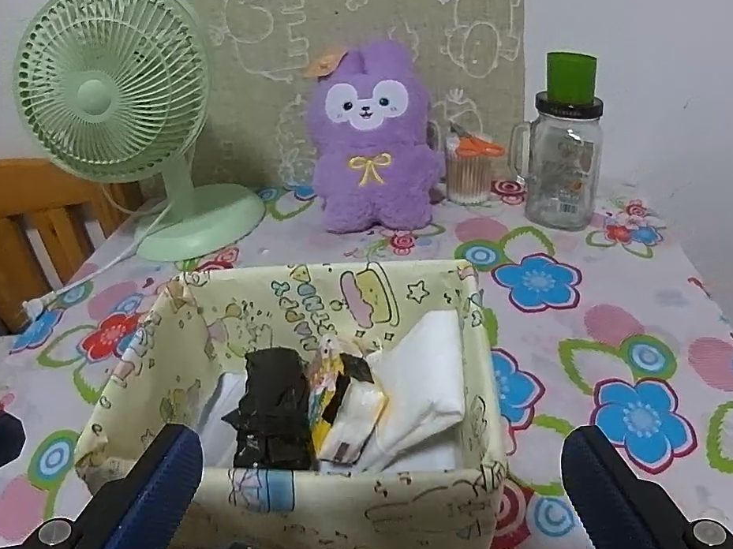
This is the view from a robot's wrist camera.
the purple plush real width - 4.9 in
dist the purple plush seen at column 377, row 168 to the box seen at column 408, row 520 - 15.1 in
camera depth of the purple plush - 19.5 in
